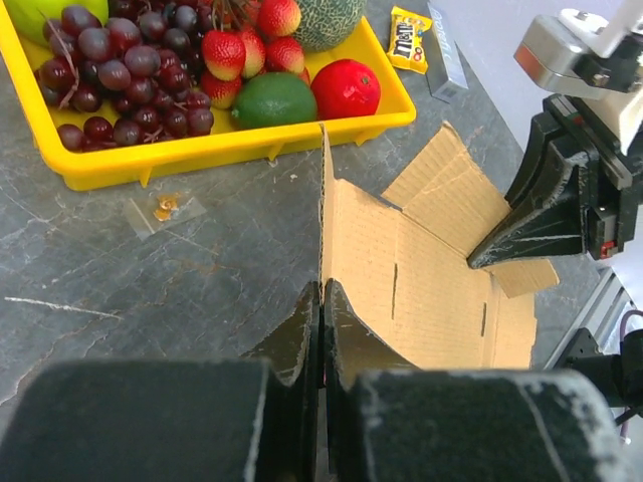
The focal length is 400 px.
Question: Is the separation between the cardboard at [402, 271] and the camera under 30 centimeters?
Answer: yes

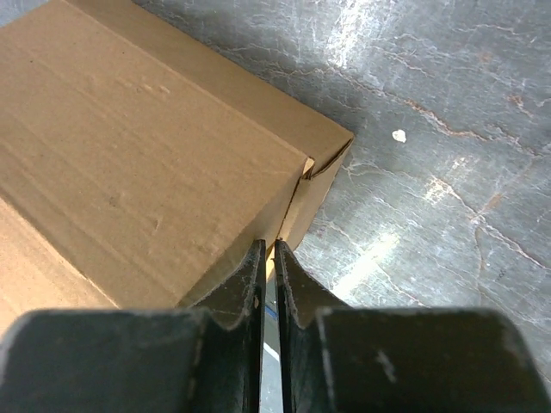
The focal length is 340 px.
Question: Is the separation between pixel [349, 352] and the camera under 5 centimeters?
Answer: yes

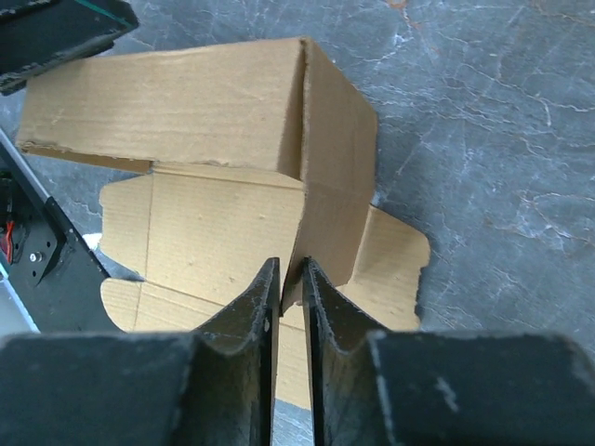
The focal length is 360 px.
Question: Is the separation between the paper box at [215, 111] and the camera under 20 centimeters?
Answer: yes

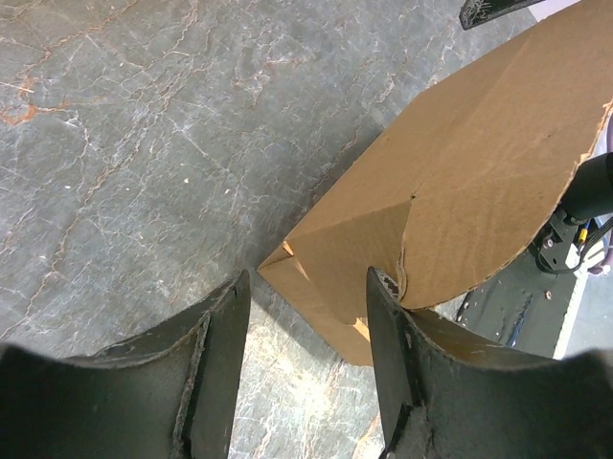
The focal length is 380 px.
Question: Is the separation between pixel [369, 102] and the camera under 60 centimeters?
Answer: yes

